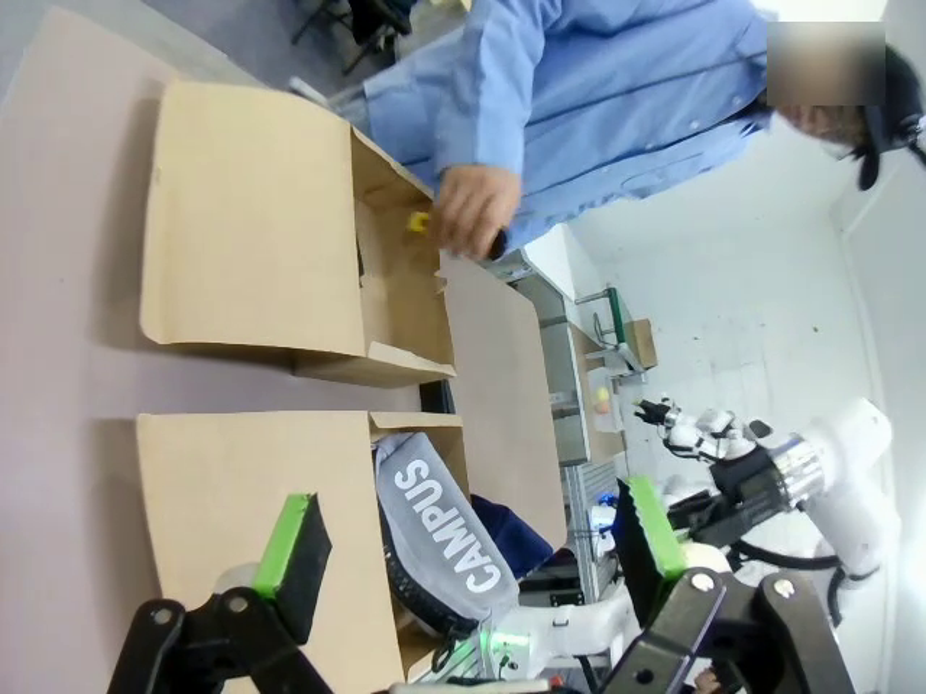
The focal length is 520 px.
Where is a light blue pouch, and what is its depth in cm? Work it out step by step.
Position in the image: (442, 527)
Edges: (396, 555), (473, 508)
Size in pixels = √((473 - 396)² + (555 - 508)²) = 90 px
Real size ≈ 9.1 cm
Distance = focal length × real size / size in pixels = 520 × 9.1 / 90 = 52.6 cm
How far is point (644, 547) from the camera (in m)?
0.11
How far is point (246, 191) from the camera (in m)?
0.38
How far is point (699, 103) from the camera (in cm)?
65.3
